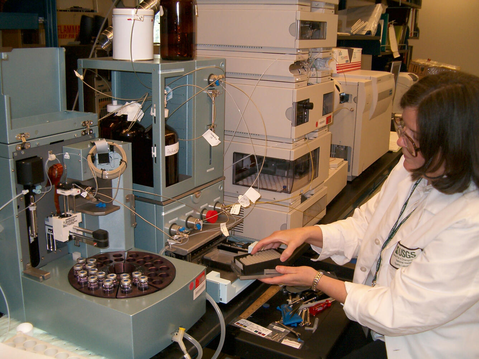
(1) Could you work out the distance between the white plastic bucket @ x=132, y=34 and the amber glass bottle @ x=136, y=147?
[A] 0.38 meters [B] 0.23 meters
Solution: A
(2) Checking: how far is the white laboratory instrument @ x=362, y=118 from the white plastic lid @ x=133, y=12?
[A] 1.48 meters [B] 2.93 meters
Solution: A
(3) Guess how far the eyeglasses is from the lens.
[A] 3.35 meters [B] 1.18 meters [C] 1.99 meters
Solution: C
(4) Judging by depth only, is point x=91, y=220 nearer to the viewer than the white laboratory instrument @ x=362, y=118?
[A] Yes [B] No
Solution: A
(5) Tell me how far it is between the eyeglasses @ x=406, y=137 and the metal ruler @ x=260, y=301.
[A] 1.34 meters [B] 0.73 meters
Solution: B
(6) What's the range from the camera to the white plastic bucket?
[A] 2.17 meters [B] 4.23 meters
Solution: A
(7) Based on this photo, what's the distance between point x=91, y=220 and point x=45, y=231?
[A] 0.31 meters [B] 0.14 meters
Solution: B
